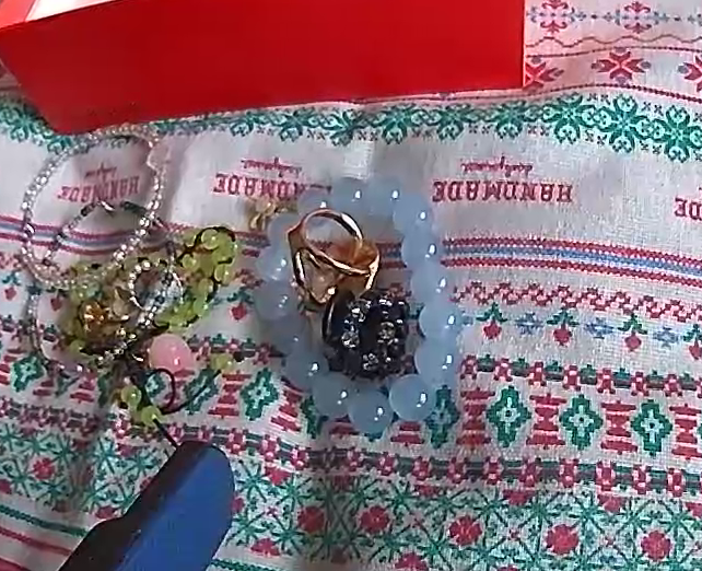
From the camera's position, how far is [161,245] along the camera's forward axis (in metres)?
0.211

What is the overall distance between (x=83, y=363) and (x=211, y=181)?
2.81 inches

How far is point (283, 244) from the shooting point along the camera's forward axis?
0.659 feet

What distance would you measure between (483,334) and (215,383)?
76mm

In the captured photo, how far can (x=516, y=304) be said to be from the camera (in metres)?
0.178

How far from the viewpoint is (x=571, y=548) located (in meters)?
0.140

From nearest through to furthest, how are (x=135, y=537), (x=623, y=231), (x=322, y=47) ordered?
(x=135, y=537)
(x=623, y=231)
(x=322, y=47)

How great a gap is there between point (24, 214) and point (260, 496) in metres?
0.139

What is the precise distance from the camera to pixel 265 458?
0.173 meters

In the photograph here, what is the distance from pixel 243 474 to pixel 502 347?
0.076 m

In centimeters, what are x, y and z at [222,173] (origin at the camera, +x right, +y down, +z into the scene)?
(-4.3, -3.5, 21.4)

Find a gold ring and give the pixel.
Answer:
(331, 257)

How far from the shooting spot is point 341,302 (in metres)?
0.181

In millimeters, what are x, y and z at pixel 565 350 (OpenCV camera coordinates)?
(55, 17, 168)

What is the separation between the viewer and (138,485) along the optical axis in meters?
0.171

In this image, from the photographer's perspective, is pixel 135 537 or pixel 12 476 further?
pixel 12 476

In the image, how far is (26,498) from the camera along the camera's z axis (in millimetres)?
179

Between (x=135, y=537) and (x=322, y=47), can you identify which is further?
(x=322, y=47)
